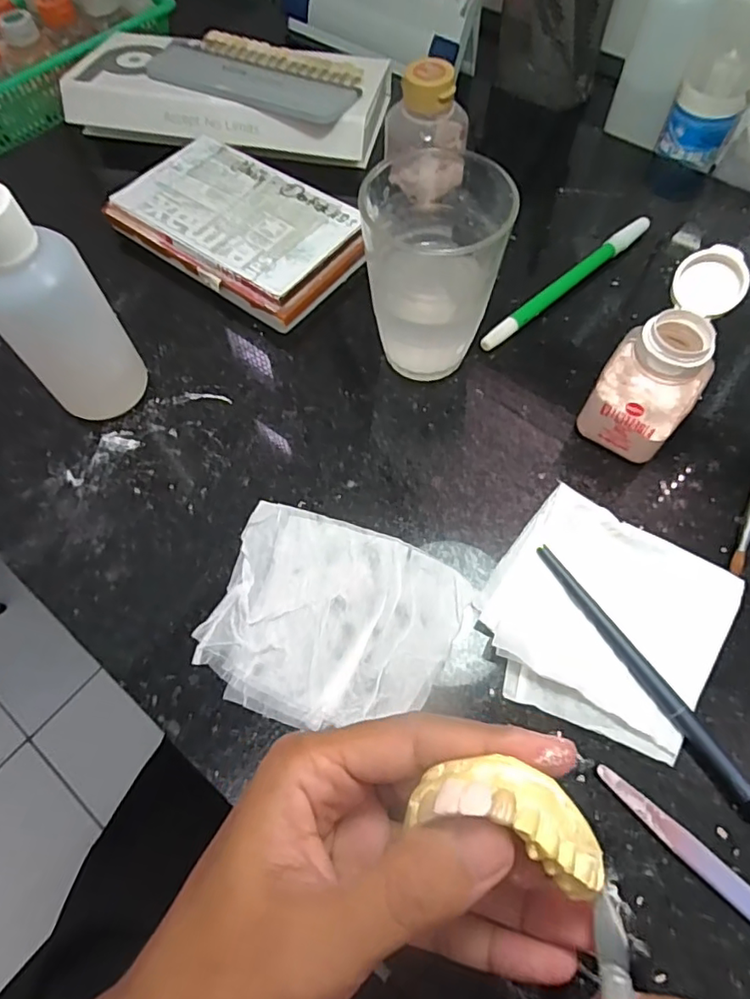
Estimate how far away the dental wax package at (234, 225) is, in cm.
34.8
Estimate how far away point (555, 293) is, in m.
0.328
